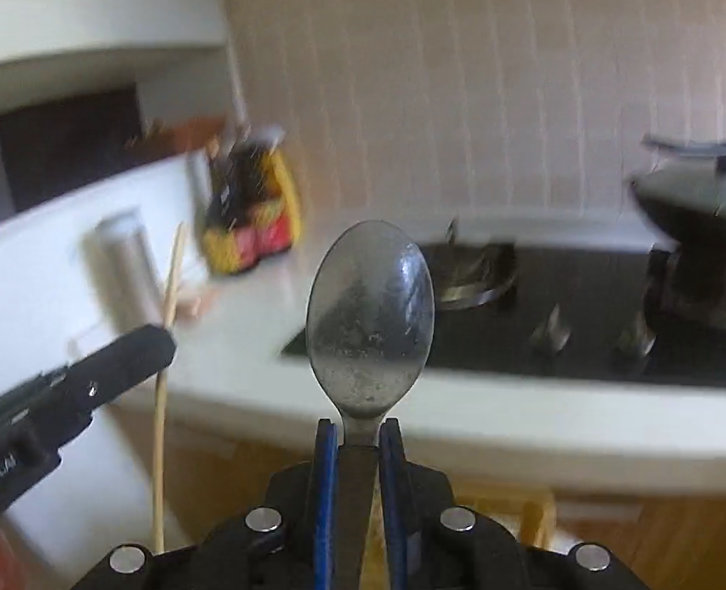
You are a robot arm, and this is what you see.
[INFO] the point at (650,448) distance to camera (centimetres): 29.4
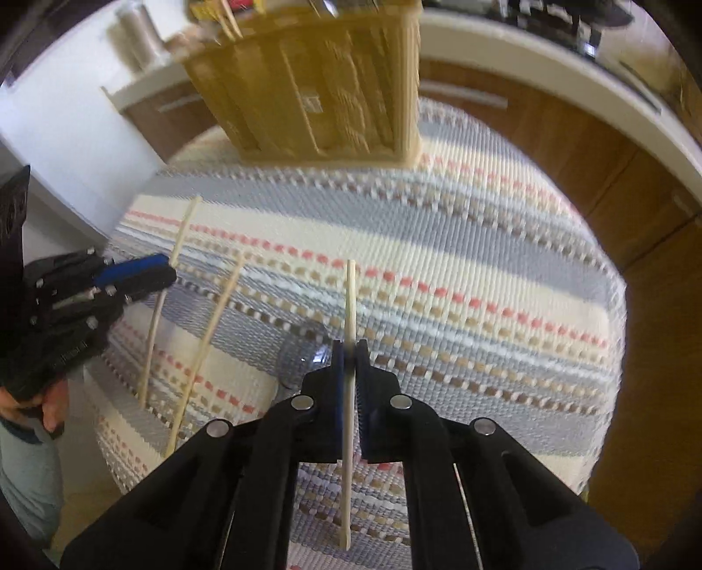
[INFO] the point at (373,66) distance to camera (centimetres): 13.6
